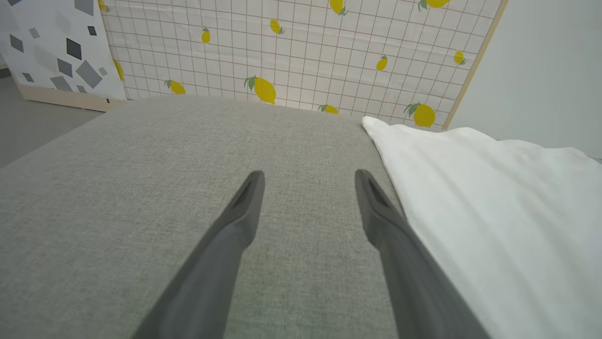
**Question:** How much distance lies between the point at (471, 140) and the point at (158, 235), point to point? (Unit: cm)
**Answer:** Somewhere around 35.9cm.

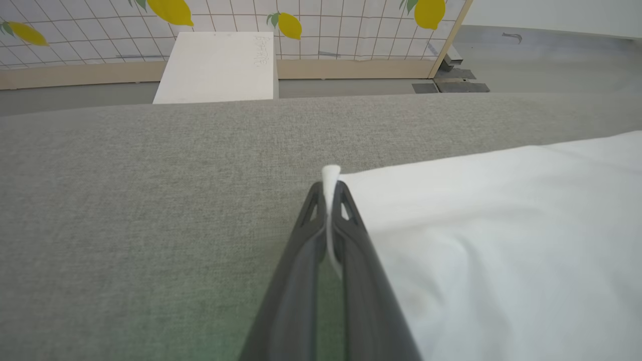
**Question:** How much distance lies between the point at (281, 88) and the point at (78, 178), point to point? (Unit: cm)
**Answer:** Somewhere around 61.5cm.

